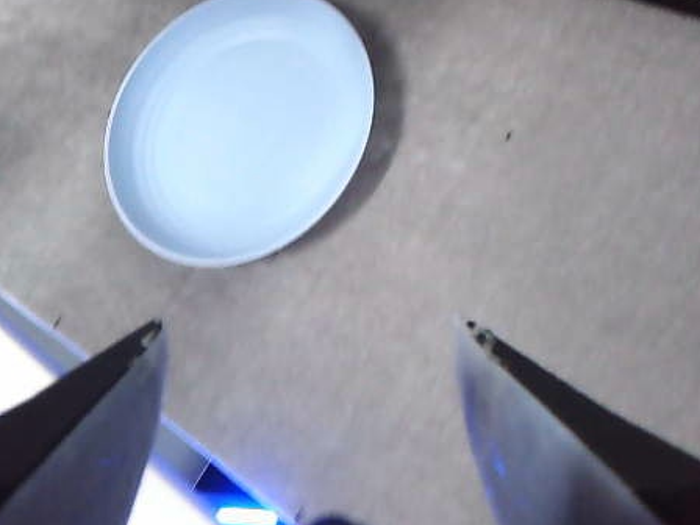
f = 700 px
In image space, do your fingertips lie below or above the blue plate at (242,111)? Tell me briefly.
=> The fingertips appear below the blue plate at (242,111) in the shot.
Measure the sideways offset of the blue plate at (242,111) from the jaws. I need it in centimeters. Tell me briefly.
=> 6 centimeters left, more or less.
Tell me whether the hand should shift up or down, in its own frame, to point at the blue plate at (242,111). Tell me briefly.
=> Shift down.
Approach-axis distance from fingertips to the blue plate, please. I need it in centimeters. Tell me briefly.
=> Roughly 37 centimeters ahead of the tips.
